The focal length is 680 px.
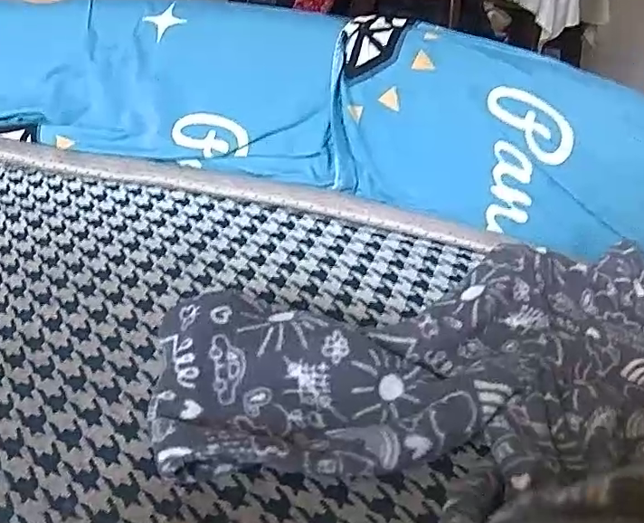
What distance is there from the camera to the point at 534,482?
1.009 ft

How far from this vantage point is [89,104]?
650 mm

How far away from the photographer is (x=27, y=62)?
656 mm

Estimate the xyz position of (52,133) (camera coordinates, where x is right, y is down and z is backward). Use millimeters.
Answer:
(-272, -141, -650)

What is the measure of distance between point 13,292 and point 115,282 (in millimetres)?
77

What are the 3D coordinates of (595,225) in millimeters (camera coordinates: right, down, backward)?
(245, -40, -576)

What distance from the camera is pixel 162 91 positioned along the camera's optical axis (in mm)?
636

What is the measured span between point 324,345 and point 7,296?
24.2 cm

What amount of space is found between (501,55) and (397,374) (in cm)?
35.2

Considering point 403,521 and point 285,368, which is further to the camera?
point 285,368

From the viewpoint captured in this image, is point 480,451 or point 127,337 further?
point 127,337

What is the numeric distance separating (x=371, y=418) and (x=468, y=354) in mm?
88

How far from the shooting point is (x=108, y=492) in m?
0.31

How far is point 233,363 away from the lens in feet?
1.15

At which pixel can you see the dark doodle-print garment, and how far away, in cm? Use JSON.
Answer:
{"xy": [584, 356], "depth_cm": 41.7}

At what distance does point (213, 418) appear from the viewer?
334mm

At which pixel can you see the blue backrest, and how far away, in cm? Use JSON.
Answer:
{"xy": [269, 83], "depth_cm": 61.6}

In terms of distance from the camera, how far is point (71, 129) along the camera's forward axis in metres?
0.65

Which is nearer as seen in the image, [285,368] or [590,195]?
[285,368]
